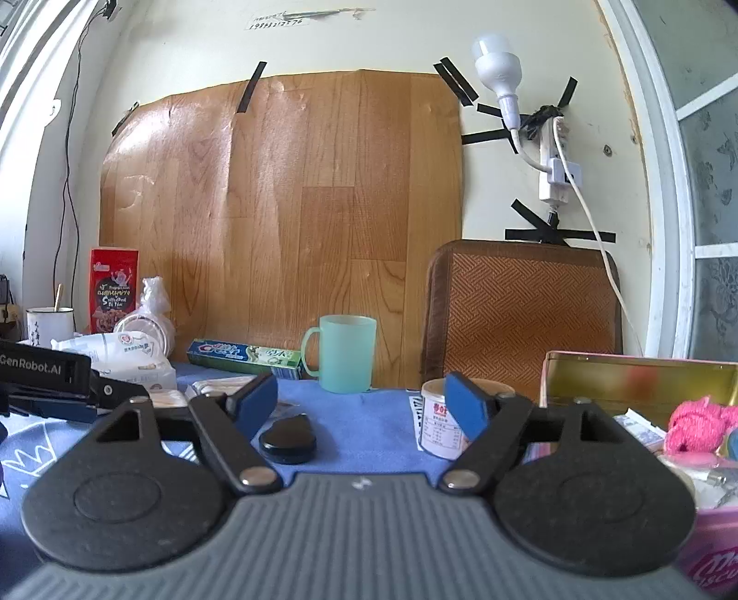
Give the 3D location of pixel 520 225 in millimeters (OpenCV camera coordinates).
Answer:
(270, -119, 522)

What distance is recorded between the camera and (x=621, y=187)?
49.5cm

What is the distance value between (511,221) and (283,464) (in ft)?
1.616

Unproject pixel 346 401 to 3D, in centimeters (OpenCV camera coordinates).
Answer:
(-1.5, 12.7, 40.2)

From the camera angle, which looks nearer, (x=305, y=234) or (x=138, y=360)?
(x=138, y=360)

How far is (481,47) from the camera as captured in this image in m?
0.417

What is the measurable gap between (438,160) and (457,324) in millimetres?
267

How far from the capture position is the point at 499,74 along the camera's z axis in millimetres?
413

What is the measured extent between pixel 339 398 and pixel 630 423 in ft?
1.106

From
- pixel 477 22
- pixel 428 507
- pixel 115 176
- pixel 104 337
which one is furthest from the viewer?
pixel 115 176

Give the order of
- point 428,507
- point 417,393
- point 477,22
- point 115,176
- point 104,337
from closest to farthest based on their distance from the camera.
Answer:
point 428,507 < point 104,337 < point 417,393 < point 477,22 < point 115,176

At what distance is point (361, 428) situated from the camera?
0.320 m

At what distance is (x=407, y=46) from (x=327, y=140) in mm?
258

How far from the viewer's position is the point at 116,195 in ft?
1.936

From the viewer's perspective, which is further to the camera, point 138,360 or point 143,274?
point 143,274

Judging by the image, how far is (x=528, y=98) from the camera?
0.510m

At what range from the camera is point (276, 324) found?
0.576 metres

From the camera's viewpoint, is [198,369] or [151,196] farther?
[151,196]

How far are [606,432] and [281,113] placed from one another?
2.117 feet

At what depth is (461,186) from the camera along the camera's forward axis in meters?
0.527

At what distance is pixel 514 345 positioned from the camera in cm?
48.9

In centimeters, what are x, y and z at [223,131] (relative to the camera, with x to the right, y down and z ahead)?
(-25.8, -31.4, 56.9)

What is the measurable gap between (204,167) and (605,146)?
781 mm
